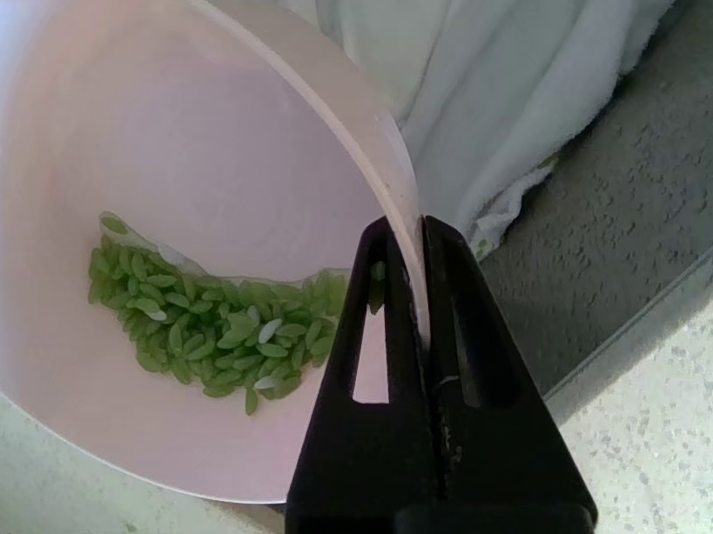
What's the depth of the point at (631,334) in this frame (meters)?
0.204
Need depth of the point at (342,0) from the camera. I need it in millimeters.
350
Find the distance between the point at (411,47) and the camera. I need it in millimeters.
350
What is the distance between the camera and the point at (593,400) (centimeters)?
21.3
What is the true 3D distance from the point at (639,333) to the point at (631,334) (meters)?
0.003
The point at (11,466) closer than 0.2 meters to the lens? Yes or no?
No.
